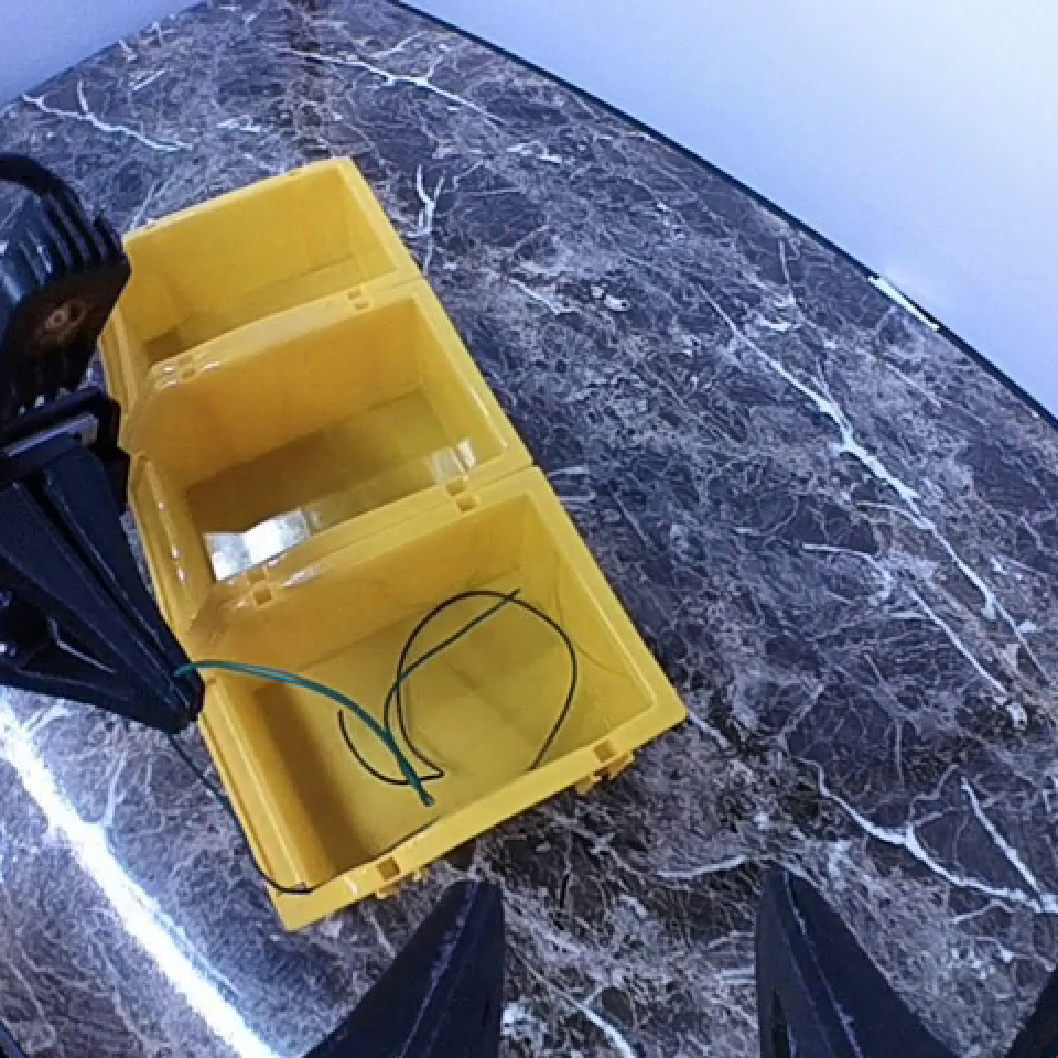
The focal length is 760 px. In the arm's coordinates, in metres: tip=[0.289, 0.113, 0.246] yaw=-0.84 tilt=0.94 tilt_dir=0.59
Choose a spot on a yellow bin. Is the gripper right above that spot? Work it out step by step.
Yellow bin: pixel (336, 490)
Spot straight below the gripper: (532, 899)
Gap right in the picture ≈ -0.110 m
Gap up in the picture ≈ 0.194 m
Picture right, in the arm's axes = (cos(yaw), sin(yaw)) = (cos(-0.84), sin(-0.84)) = (0.667, -0.745)
Picture up, in the arm's axes = (-sin(yaw), cos(yaw)) = (0.745, 0.667)
Move = gap right × picture right + gap up × picture up = -0.110 × (0.667, -0.745) + 0.194 × (0.745, 0.667) = (0.071, 0.211) m
New position = tip + move = (0.289, 0.113) + (0.071, 0.211) = (0.360, 0.324) m
Distance to move = √(0.071² + 0.211²) = 0.223 m
Lined up (within 0.02 m)? 0.223 ≥ 0.02, so no
